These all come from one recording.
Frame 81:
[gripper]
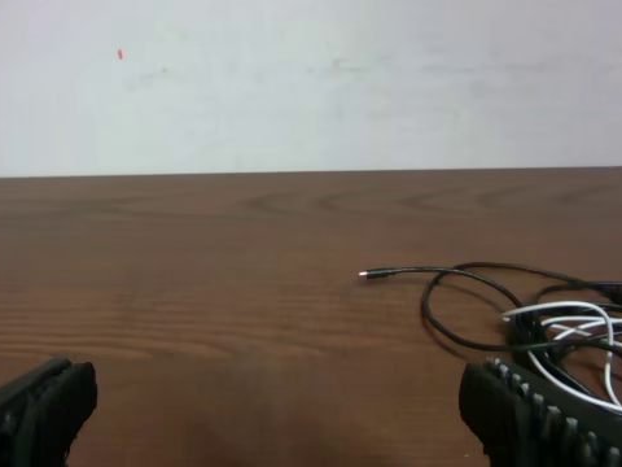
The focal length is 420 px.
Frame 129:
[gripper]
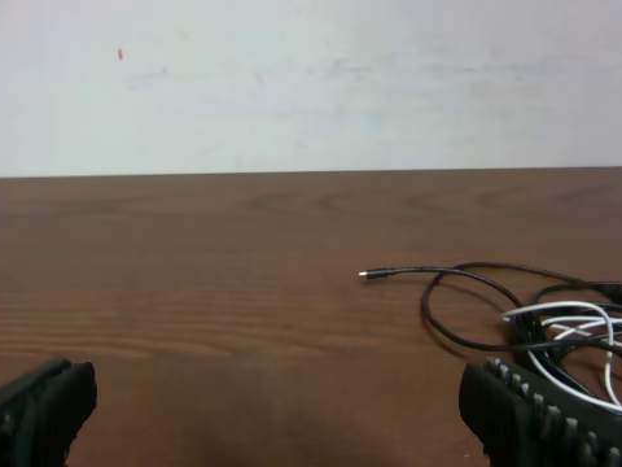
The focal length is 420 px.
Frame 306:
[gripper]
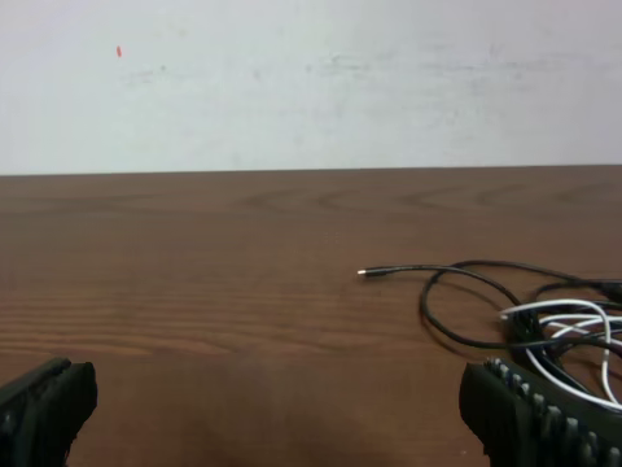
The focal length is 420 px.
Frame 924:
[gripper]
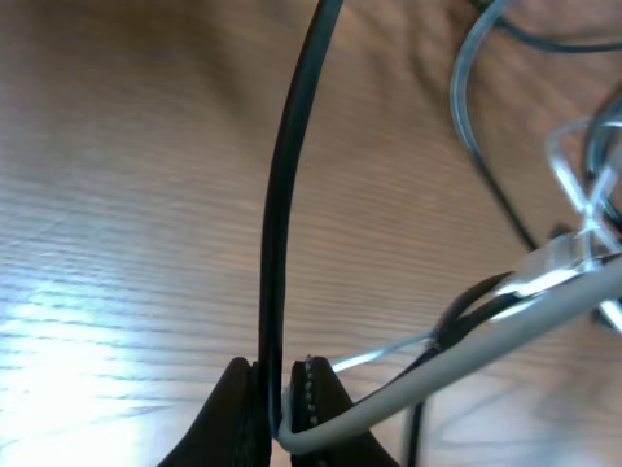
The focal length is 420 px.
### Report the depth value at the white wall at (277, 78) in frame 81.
around 54.8 centimetres

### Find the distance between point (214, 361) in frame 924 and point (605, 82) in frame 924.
around 31.4 centimetres

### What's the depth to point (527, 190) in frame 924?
around 29.2 centimetres

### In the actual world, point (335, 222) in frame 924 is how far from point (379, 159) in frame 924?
around 4.0 centimetres

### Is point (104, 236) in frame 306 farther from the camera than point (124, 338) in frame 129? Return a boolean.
true

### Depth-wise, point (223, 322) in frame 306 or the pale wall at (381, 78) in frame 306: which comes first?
point (223, 322) in frame 306

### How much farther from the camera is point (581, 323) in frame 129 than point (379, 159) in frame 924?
12.9 centimetres

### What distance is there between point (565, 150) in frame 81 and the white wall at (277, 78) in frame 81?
around 42.5 centimetres

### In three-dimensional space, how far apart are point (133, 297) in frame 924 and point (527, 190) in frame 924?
around 25.7 centimetres

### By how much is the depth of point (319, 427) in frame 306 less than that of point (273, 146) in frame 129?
32.4 centimetres

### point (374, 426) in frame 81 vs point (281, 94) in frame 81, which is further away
point (281, 94) in frame 81

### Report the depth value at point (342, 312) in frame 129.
around 36.2 centimetres

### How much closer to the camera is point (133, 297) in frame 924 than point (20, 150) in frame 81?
39.6 centimetres

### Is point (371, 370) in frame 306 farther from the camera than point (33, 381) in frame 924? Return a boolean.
true

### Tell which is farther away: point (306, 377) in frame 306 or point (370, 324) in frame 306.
point (370, 324) in frame 306

